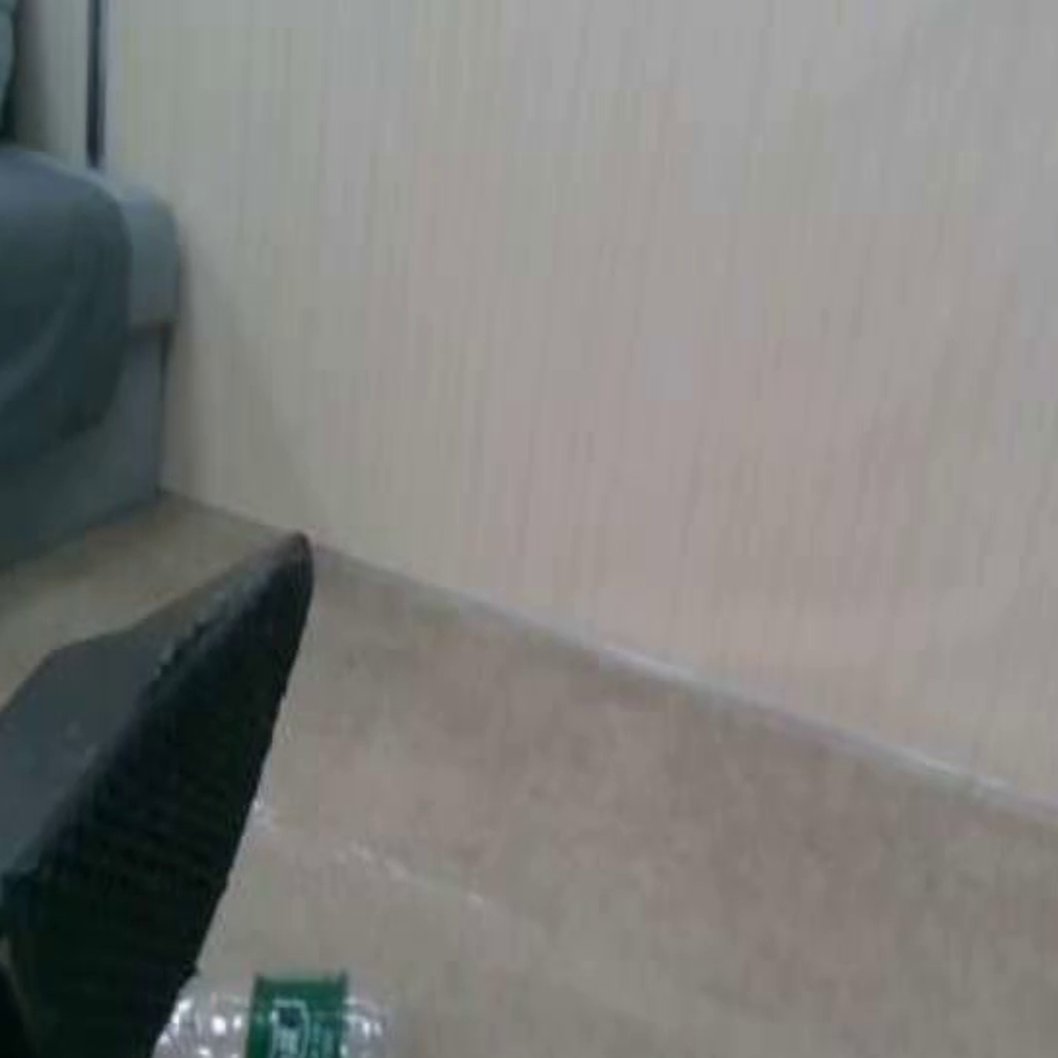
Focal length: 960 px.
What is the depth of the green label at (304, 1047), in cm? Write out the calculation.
Physical size ≈ 5.2 cm
Edges: (246, 1047), (339, 1047)
Size in pixels = 339 − 246 = 93 px
Distance from the camera = focal length × physical size ÷ size in pixels = 960 × 5.2 ÷ 93 = 53.7 cm
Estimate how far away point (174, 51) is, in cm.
111.7
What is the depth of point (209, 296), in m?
1.19
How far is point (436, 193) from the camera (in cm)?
109.3
